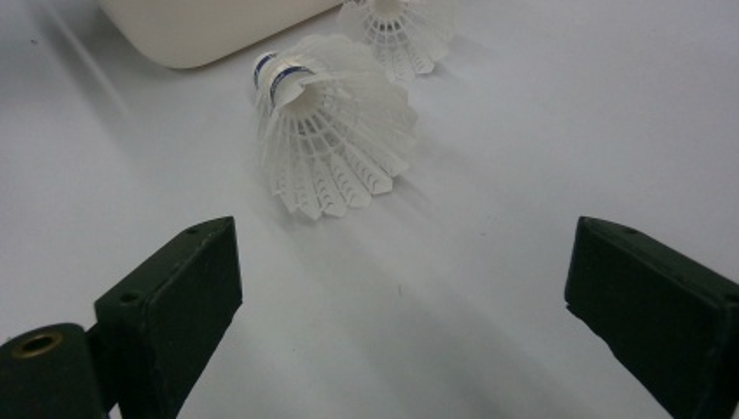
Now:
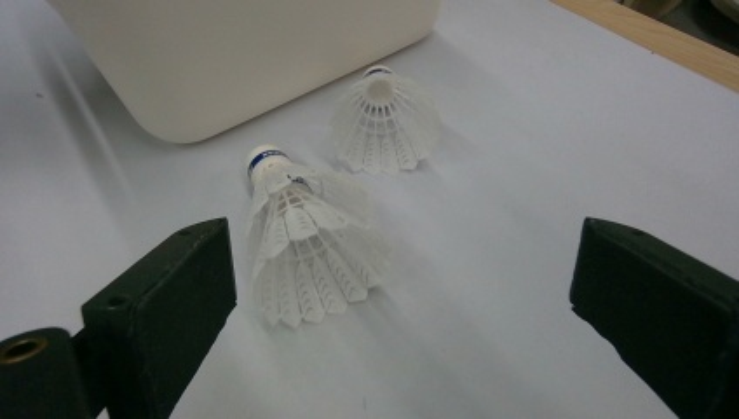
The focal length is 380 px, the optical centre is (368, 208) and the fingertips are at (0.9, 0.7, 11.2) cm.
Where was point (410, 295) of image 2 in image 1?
[439, 186]
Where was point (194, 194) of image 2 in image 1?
[199, 115]
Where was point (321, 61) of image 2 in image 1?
out of view
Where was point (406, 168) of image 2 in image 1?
[423, 72]
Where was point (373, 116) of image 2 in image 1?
[383, 31]
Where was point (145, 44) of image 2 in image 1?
out of view
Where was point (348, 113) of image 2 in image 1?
[357, 30]
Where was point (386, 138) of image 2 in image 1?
[398, 50]
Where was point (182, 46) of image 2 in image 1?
out of view
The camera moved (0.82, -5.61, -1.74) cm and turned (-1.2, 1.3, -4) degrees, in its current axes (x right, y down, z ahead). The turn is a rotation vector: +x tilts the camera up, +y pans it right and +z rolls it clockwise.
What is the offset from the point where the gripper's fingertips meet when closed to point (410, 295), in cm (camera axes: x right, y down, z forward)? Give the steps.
Match in image 1: (439, 186)
Lens distortion: small
Corrected for the turn = (439, 186) rotated by (1.2, -1.3, 4) degrees = (432, 183)
Parallax in y = 183 − 295 = -112 px
Pixels from centre = 183 − 208 = -25 px
Depth = (focal length × move down − pixels from centre × move ahead) / parallax = (380 × (-5.61) − (-25) × (-1.74)) / (-112) = (-2131.8 − 43.5) / (-112) = -2175.3 / (-112) = 19.4 cm
Right of the camera = (x − centre x) × depth / focal length = (410 − 368) × 19.4 / 380 = 2.1 cm
Down from the camera = (y − centre y) × depth / focal length = (295 − 208) × 19.4 / 380 = 4.4 cm
Offset = (right, down, depth) − fingertips = (2.1, 4.4, 19.4) − (0.9, 0.7, 11.2) = (1.2, 3.7, 8.2) cm
Between the fingers? no
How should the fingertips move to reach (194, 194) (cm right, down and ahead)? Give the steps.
Match in image 1: (199, 115)
Lens distortion: small
Corrected for the turn = (199, 115) rotated by (1.2, -1.3, 4) degrees = (195, 93)
Parallax in y = 93 − 194 = -101 px
Pixels from centre = 93 − 208 = -115 px
Depth = (focal length × move down − pixels from centre × move ahead) / parallax = (380 × (-5.61) − (-115) × (-1.74)) / (-101) = (-2131.8 − 200.1) / (-101) = -2331.9 / (-101) = 23.1 cm
Right of the camera = (x − centre x) × depth / focal length = (194 − 368) × 23.1 / 380 = -10.6 cm
Down from the camera = (y − centre y) × depth / focal length = (194 − 208) × 23.1 / 380 = -0.9 cm
Offset = (right, down, depth) − fingertips = (-10.6, -0.9, 23.1) − (0.9, 0.7, 11.2) = (-11.5, -1.6, 11.9) cm
Between the fingers? no
